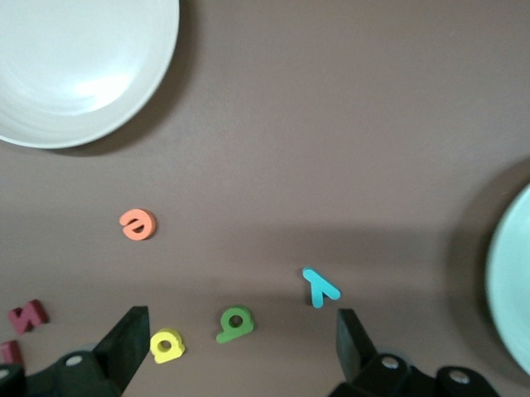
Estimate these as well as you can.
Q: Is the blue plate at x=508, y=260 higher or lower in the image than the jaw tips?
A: The blue plate at x=508, y=260 is higher in the image.
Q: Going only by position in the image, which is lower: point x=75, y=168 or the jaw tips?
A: The jaw tips are lower in the image.
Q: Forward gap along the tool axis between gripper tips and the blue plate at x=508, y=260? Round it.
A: About 8 centimetres along the axis.
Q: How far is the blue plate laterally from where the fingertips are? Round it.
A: Roughly 20 centimetres right for the blue plate.
